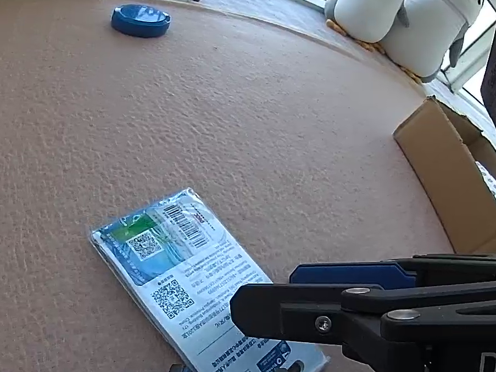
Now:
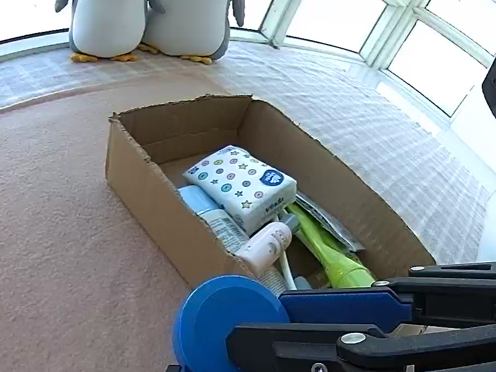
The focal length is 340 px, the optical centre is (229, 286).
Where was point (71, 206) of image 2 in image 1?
[374, 137]
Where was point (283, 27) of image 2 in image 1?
[463, 79]
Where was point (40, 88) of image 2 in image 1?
[311, 31]
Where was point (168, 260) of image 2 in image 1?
[434, 212]
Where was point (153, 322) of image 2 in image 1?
[432, 246]
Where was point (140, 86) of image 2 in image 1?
[385, 76]
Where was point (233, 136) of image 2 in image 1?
hidden
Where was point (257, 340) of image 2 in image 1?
moved
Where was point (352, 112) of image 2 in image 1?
out of view
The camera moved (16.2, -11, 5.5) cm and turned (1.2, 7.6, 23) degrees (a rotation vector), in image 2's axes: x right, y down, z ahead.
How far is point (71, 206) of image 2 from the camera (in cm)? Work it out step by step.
Same point in image 1: (374, 137)
Lens distortion: too large to triangulate
Depth by eye ≈ 24.4 cm
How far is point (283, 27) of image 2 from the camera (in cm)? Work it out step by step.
Same point in image 1: (463, 79)
Lens distortion: too large to triangulate
Depth by eye ≈ 69.8 cm
